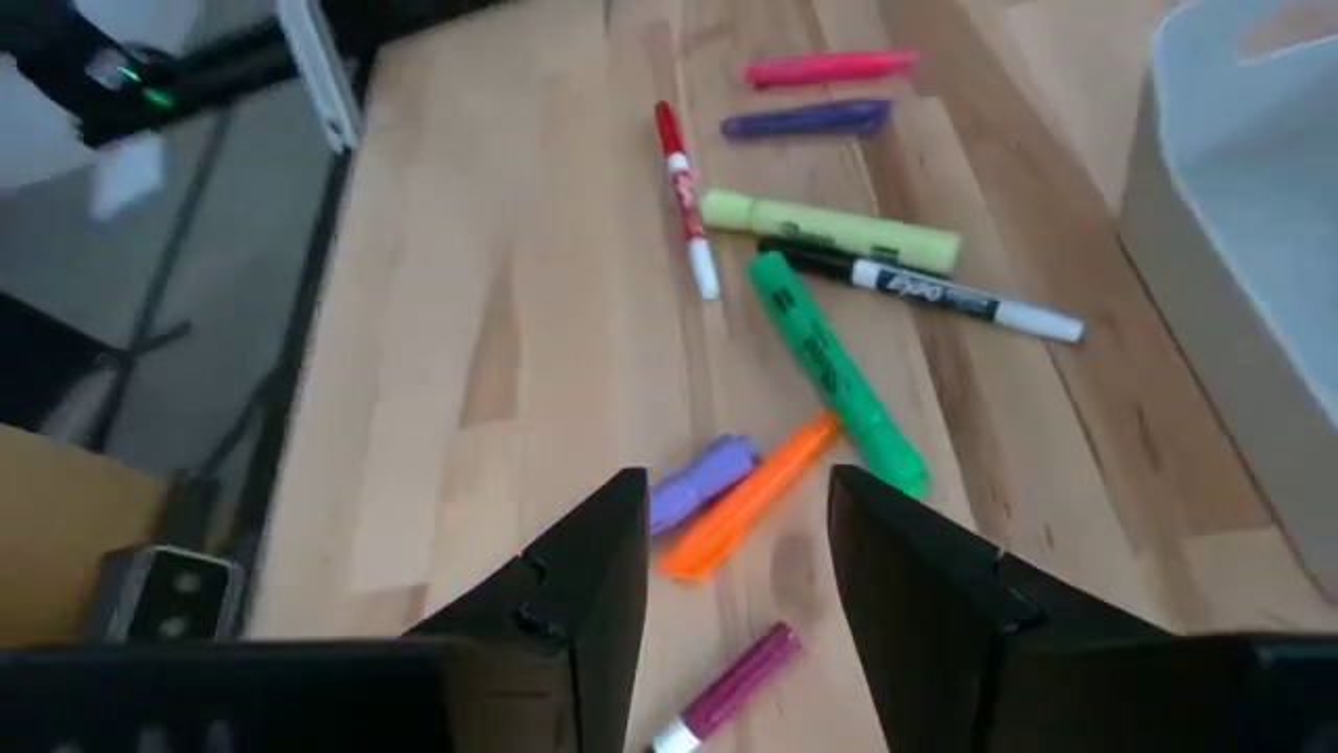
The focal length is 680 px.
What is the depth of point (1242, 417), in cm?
21.2
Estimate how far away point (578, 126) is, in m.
0.407
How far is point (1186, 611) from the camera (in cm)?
20.8
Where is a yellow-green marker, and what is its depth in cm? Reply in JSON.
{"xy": [916, 247], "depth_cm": 27.9}
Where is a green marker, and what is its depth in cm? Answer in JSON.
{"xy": [893, 461], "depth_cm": 24.2}
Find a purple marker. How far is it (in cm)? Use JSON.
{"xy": [718, 703], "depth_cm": 22.6}
